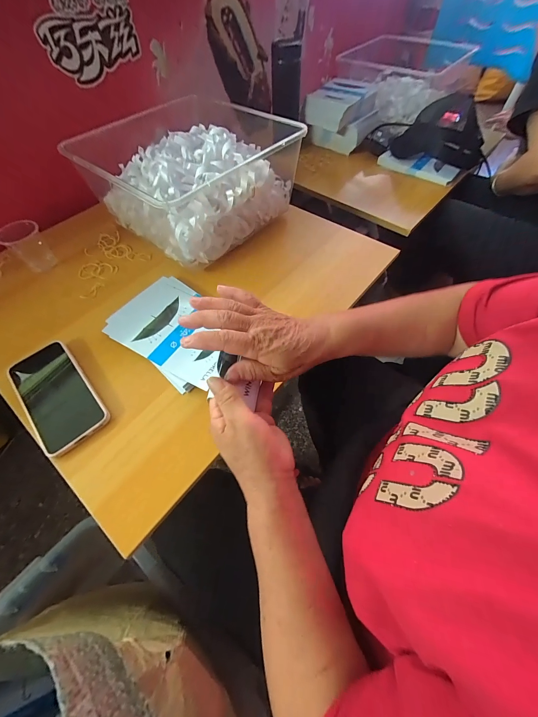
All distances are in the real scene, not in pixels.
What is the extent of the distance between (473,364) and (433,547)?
0.475 ft

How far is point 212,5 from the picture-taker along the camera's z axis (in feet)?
1.939

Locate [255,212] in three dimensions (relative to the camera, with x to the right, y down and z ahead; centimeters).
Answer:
(-2.5, -26.0, 50.1)

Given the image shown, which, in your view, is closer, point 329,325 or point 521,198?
point 329,325

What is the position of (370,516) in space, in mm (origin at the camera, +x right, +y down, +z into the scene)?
(70, 109, 193)

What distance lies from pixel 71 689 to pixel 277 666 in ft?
0.407

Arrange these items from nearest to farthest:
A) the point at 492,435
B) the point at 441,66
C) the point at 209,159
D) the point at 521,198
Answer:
the point at 492,435 → the point at 209,159 → the point at 521,198 → the point at 441,66

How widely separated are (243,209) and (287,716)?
563 mm

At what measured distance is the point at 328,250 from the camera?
1.737 ft

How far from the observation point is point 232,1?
2.006 ft

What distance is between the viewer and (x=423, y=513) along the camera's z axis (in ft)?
0.535

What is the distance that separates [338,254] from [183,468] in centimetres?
44.3

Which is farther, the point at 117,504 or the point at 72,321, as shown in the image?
the point at 72,321

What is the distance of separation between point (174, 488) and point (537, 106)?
0.976 meters

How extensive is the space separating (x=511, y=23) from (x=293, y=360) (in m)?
1.552

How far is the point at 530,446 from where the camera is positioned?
16.5cm

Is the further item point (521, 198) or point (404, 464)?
point (521, 198)

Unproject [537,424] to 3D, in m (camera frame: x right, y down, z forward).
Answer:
(0.164, 0.041, 0.172)

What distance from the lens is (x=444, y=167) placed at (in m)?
0.721

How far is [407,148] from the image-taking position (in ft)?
2.493

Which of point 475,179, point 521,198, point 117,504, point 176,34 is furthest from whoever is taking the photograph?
point 475,179

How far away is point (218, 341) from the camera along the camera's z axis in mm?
249

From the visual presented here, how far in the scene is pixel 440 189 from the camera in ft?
2.364
